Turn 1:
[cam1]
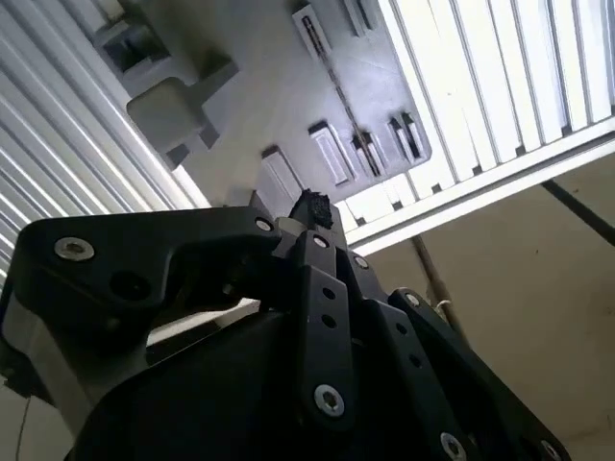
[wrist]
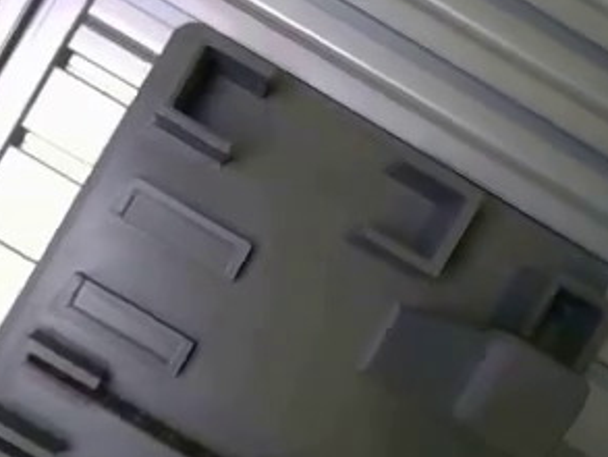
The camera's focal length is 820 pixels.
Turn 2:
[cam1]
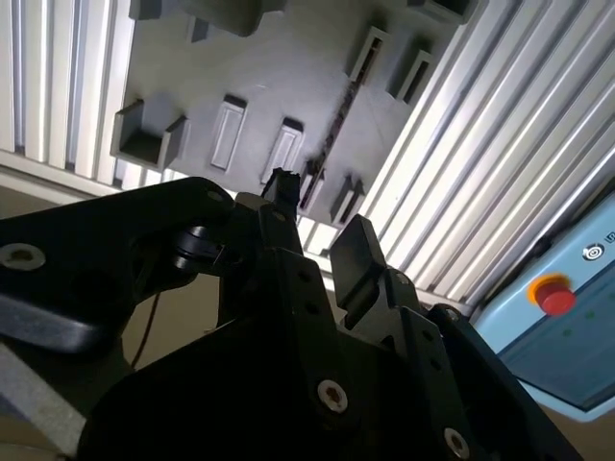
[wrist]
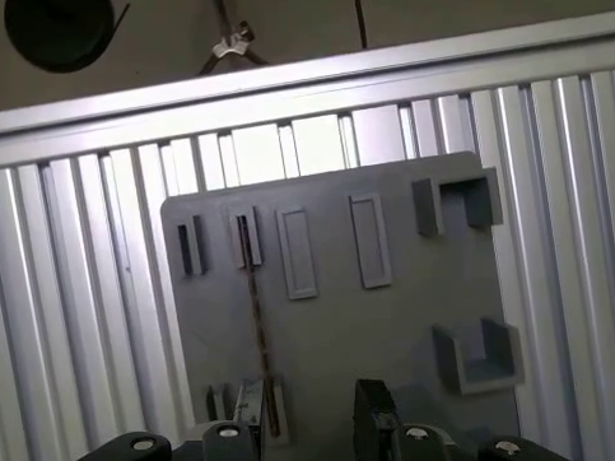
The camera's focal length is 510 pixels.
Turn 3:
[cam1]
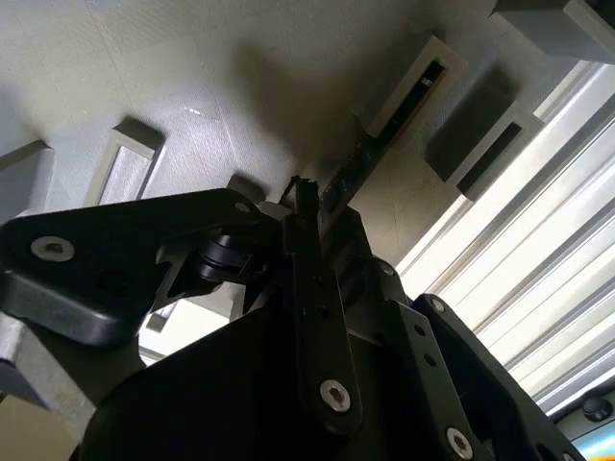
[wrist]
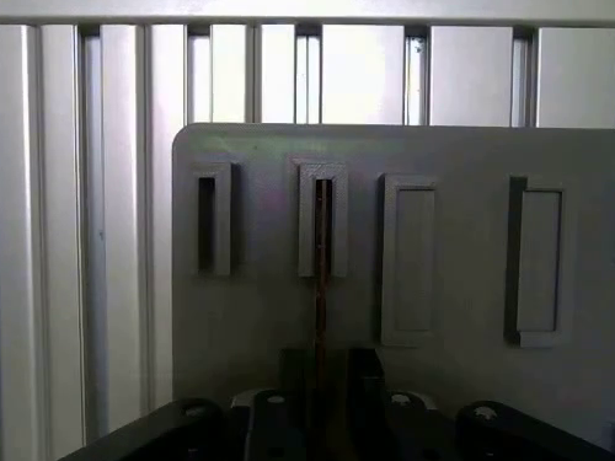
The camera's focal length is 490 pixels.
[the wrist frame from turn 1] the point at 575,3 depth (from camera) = 38.0 cm
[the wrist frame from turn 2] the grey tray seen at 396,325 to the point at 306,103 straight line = 15.3 cm
